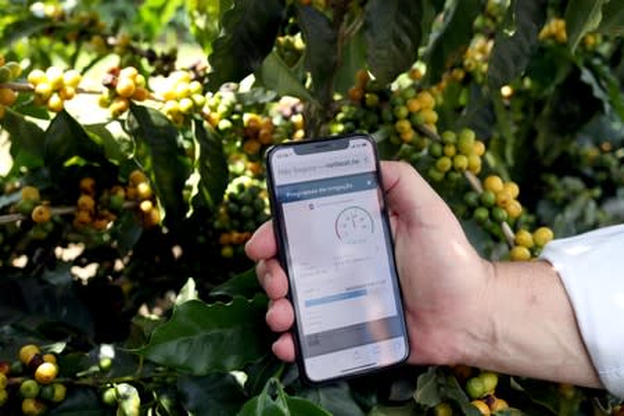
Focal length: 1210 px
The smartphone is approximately 7 cm in width.
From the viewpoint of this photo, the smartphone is 76 cm away.
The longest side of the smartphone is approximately 15 cm.
